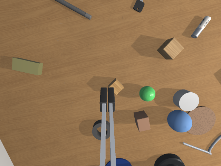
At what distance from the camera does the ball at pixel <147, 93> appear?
around 27.2 centimeters
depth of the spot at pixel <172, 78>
around 30.4 centimeters
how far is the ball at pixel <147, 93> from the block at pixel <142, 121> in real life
around 7.2 centimeters
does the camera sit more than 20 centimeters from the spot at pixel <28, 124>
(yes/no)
yes
